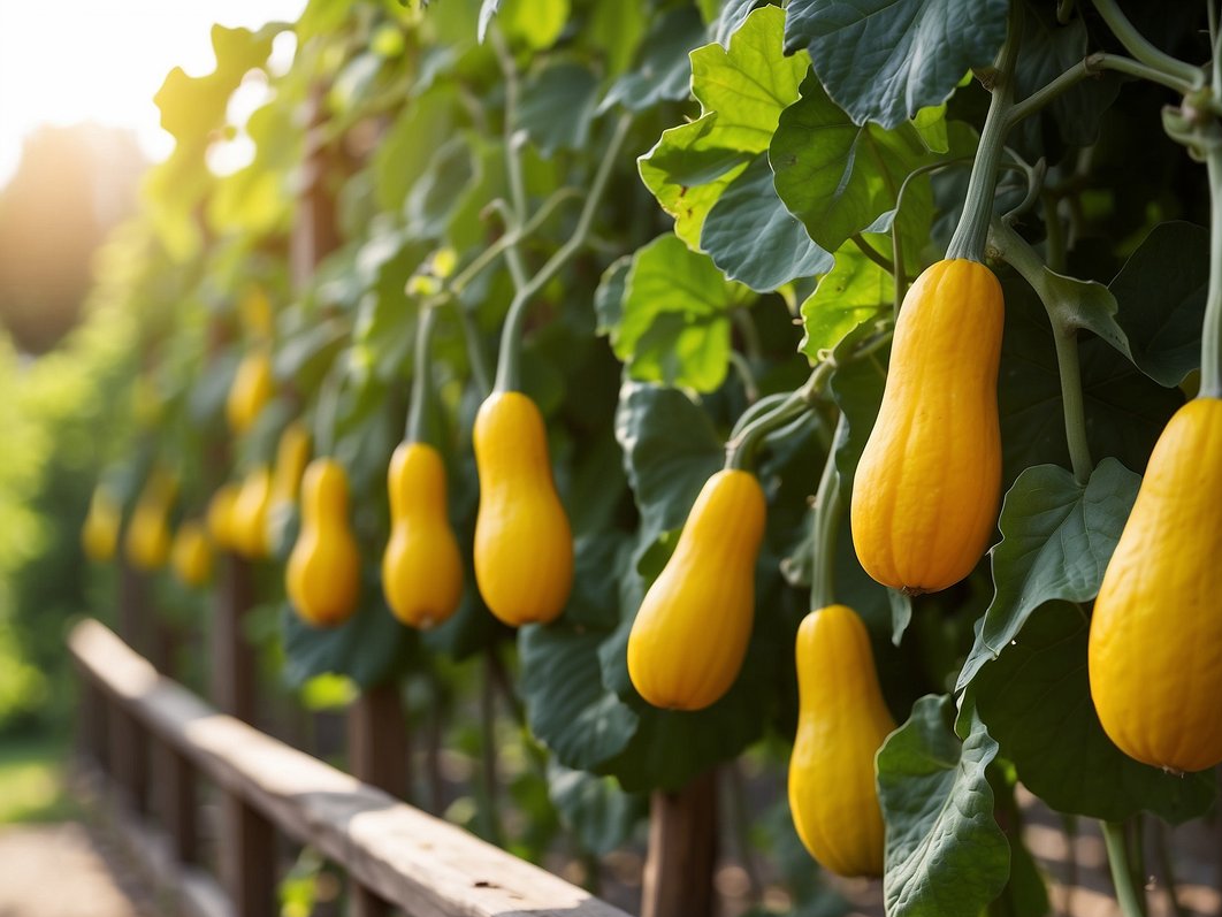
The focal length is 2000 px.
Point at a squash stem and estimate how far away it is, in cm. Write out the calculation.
Location: (556, 264)
Edge pixels: (495, 389), (628, 113)
Size in pixels = sqrt((628 - 495)^2 + (389 - 113)^2) = 306 px
Real size ≈ 25.8 cm
Distance = focal length * real size / size in pixels = 2000 * 25.8 / 306 = 168.6 cm
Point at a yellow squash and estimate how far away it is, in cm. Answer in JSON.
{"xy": [1190, 594], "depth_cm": 98.3}
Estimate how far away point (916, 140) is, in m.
1.274
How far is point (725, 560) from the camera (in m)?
1.340
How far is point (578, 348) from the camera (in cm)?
202.0
